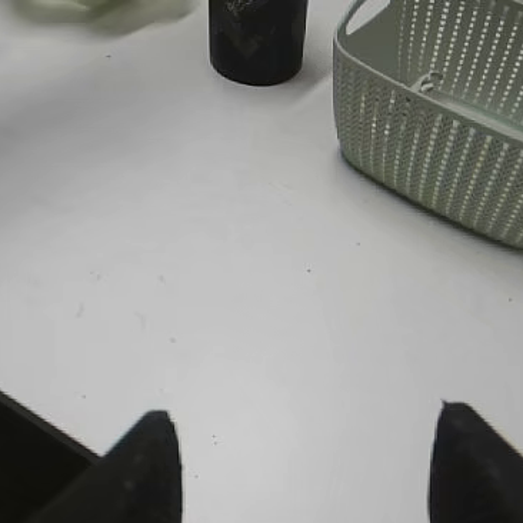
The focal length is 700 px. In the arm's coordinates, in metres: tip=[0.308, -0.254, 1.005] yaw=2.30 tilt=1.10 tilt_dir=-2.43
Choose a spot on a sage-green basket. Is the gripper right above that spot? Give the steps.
Sage-green basket: pixel (499, 137)
Going straight down, the gripper lands: below the picture
Offset right in the picture ≈ 0.119 m
Offset up in the picture ≈ 0.272 m
Picture right, in the arm's axes = (cos(yaw), sin(yaw)) = (cos(2.30), sin(2.30)) = (-0.666, 0.746)
Picture up, in the arm's axes = (-sin(yaw), cos(yaw)) = (-0.746, -0.666)
Move = offset right * picture right + offset up * picture up = 0.119 * (-0.666, 0.746) + 0.272 * (-0.746, -0.666) = (-0.282, -0.092) m
Goal = tip + move = (0.308, -0.254) + (-0.282, -0.092) = (0.026, -0.346) m
Length of the move = sqrt((-0.282)^2 + (-0.092)^2) = 0.297 m
Lined up (within 0.02 m)? 0.297 >= 0.02, so no
